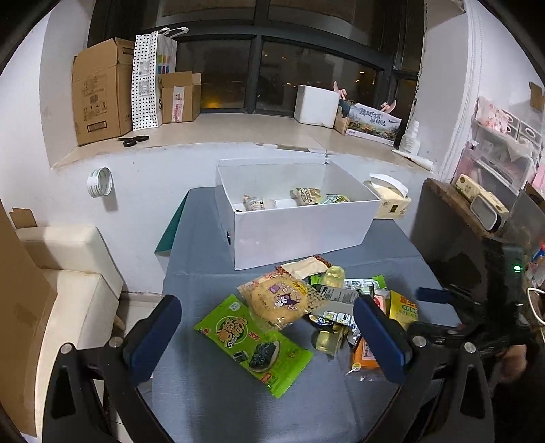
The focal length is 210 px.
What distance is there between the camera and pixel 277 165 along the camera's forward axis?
47.0cm

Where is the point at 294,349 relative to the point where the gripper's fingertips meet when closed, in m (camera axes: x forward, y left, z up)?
(0.117, -0.034, -0.116)

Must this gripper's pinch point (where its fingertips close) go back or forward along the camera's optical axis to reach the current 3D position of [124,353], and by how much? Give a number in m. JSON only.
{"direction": "back", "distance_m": 0.074}

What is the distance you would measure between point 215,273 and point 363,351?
26.6 centimetres

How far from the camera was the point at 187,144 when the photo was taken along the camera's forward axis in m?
0.473

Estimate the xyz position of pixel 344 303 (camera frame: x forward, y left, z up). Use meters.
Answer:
(0.257, -0.102, -0.090)

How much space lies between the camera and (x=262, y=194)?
0.507m

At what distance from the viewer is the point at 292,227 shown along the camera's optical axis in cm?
32.6

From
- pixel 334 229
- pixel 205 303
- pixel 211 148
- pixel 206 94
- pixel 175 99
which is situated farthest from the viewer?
pixel 206 94

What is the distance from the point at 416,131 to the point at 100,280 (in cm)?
143.8

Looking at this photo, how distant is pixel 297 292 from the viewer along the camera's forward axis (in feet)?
0.921

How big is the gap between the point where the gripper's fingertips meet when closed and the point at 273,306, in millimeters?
145

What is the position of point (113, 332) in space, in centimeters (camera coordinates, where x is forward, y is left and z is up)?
(68.7, 70.8, -44.0)

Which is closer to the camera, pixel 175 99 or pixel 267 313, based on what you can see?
pixel 267 313

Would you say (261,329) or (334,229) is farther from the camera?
(334,229)

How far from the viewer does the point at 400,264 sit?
0.406m

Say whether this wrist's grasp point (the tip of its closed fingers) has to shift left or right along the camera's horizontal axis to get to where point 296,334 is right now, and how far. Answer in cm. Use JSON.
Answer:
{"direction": "right", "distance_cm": 4.0}

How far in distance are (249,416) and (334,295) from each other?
0.656 ft

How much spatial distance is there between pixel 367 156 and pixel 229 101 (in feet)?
2.345

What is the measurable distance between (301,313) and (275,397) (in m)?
0.119

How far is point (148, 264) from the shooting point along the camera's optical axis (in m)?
0.722

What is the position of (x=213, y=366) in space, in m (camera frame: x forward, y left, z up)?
(0.225, 0.071, -0.167)

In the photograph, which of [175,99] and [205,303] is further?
[175,99]

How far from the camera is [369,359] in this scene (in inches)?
9.20

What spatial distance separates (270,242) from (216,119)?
2.173 ft

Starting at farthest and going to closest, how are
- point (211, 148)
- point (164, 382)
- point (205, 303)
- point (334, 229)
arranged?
point (211, 148) → point (334, 229) → point (205, 303) → point (164, 382)

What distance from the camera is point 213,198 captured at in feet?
1.695
